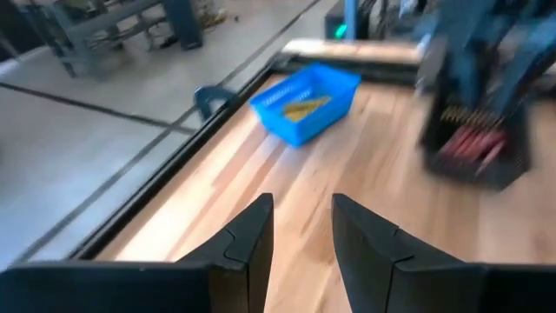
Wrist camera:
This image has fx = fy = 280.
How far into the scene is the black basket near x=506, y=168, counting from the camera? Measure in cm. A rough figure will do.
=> 30 cm
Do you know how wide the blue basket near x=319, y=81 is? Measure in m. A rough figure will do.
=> 0.17 m
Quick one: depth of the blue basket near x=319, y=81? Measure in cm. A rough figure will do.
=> 52 cm
